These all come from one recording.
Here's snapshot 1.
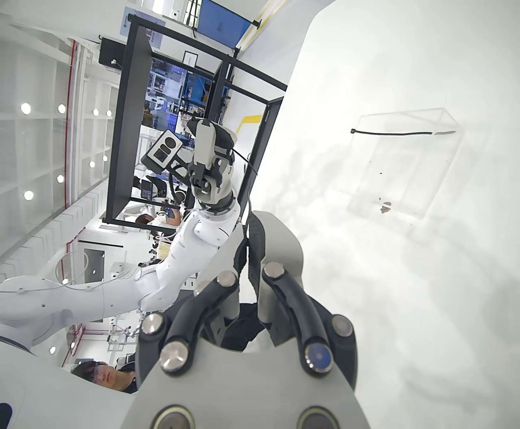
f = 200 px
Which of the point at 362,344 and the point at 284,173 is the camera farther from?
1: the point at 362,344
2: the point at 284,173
2: the point at 284,173
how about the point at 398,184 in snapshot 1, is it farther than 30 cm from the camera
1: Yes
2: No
2: No
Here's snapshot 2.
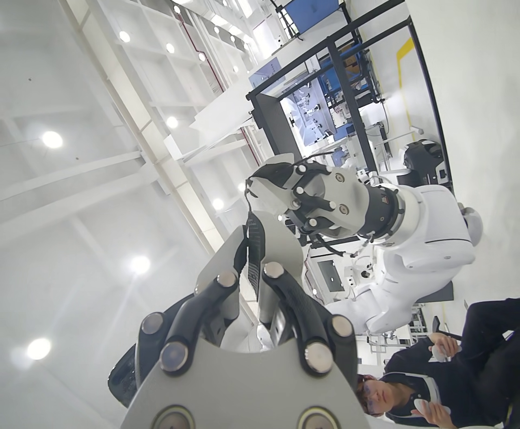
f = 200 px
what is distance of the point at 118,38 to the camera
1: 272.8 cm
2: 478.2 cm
1: 272.8 cm
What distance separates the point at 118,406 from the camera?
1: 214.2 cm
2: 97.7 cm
1: 214.2 cm
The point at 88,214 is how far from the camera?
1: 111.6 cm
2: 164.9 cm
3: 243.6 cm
3: 243.6 cm
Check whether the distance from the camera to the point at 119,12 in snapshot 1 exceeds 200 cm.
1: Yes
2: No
1: Yes
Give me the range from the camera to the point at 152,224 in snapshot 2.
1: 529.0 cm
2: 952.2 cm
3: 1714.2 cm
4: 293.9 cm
4: 293.9 cm
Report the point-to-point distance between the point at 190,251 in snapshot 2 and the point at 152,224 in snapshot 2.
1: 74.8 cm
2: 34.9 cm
1: 74.8 cm
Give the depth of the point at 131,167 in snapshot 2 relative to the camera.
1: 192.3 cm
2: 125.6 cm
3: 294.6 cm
3: 294.6 cm
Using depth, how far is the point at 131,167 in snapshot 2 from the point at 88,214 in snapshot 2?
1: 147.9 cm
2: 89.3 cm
2: 89.3 cm
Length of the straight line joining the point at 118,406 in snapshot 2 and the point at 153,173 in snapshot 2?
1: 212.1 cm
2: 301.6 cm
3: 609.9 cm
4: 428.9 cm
2: 301.6 cm
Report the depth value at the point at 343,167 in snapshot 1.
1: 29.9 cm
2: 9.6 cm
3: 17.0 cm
1: 29.9 cm
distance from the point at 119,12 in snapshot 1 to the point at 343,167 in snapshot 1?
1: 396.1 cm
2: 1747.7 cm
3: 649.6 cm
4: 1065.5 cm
1: 396.1 cm
